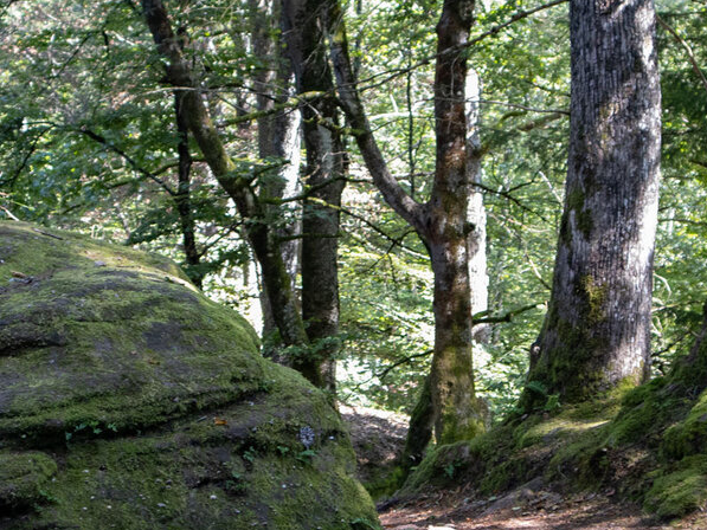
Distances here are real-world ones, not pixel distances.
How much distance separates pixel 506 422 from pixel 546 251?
12.4 meters

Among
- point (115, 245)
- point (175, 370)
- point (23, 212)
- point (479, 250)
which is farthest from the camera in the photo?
point (479, 250)

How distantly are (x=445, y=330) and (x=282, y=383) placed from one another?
486cm

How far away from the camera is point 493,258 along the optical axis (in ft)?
82.7

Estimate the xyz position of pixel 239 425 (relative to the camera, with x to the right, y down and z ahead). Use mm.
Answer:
(-637, 900, 5587)

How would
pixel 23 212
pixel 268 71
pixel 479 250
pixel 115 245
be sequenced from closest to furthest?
pixel 115 245 → pixel 23 212 → pixel 268 71 → pixel 479 250

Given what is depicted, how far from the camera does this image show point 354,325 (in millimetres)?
13477

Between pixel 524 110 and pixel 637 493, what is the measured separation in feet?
16.6

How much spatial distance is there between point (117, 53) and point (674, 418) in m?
7.20

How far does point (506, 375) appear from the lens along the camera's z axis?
16.3 m

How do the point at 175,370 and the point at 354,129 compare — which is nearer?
the point at 175,370

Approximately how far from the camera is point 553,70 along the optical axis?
1787 cm

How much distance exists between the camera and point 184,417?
5546mm

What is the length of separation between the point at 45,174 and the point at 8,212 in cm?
241

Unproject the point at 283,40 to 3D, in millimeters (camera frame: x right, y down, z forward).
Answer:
(-864, -2754, 12546)

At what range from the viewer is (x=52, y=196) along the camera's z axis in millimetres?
11504

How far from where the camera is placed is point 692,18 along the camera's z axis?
43.2ft

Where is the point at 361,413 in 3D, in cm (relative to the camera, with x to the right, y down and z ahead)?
(13, 243, 1632)

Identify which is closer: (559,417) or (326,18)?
(559,417)

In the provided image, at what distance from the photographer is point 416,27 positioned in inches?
504

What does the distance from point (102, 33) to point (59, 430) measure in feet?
26.7

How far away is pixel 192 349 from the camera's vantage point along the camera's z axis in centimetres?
609
